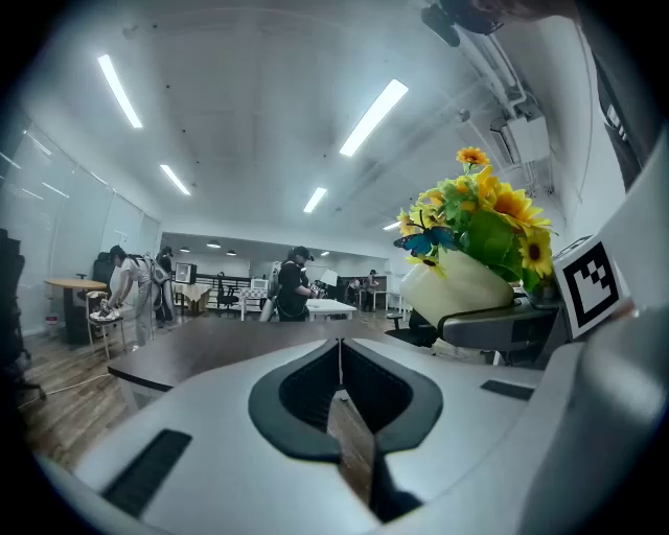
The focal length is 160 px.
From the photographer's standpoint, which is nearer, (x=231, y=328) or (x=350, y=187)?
(x=231, y=328)

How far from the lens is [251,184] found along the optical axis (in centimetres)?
348.9

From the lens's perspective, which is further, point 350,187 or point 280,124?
point 350,187

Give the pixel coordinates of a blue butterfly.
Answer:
(422, 239)

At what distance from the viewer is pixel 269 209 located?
13.830 feet

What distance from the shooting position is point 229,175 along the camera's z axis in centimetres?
309.2

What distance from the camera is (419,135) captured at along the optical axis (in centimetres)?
198.4

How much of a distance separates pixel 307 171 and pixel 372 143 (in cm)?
154.2

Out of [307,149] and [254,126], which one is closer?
[254,126]

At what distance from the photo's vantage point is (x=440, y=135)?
1870mm

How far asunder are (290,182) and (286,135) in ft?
4.41

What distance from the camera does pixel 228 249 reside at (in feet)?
17.64

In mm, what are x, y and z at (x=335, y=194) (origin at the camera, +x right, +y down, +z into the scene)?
(-11, -1873, 3999)

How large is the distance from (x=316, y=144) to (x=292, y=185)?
139.6 cm

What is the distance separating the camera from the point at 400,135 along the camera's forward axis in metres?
2.07

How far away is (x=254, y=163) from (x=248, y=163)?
0.492 ft

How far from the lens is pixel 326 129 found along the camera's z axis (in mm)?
2130

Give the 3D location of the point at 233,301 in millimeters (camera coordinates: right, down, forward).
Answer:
(-2489, 895, 3425)
